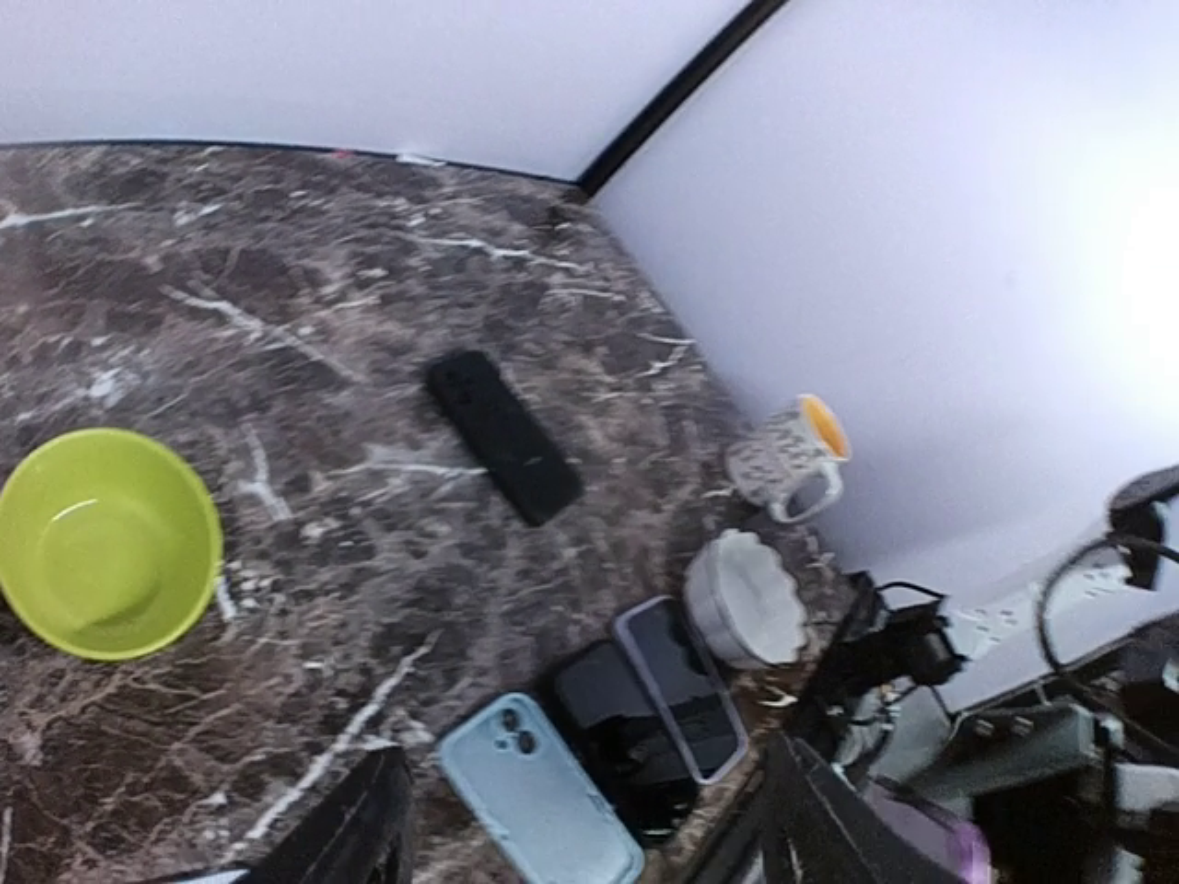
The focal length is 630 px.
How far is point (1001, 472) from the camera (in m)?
0.69
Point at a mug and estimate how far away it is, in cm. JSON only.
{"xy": [800, 446], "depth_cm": 64.3}
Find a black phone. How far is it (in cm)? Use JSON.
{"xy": [595, 700], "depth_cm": 41.0}
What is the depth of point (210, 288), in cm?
39.3
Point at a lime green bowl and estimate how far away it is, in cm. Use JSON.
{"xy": [107, 520], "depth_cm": 26.2}
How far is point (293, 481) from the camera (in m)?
0.37
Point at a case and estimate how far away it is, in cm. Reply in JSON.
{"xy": [525, 787], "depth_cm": 34.9}
